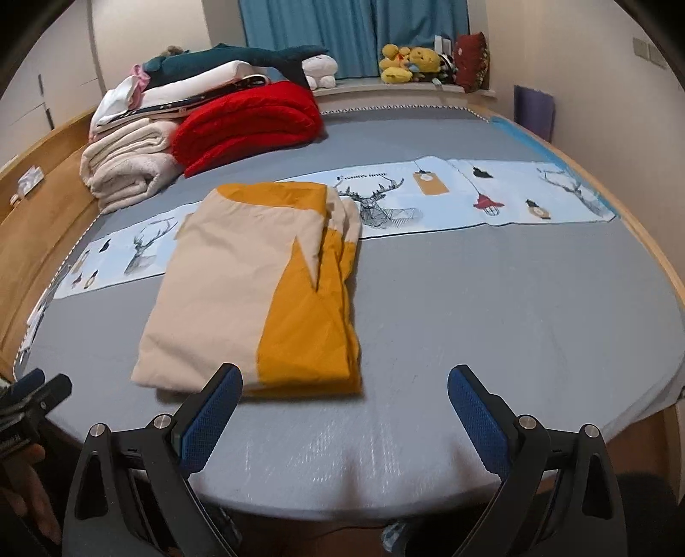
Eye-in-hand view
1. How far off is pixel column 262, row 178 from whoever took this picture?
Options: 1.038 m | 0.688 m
0.688 m
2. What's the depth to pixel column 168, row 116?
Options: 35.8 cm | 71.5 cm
71.5 cm
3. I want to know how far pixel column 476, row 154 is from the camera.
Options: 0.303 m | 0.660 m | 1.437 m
0.660 m
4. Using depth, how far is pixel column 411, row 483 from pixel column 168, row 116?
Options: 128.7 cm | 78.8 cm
128.7 cm
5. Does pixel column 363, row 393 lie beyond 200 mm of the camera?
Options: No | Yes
Yes
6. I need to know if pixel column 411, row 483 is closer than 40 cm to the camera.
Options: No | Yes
Yes
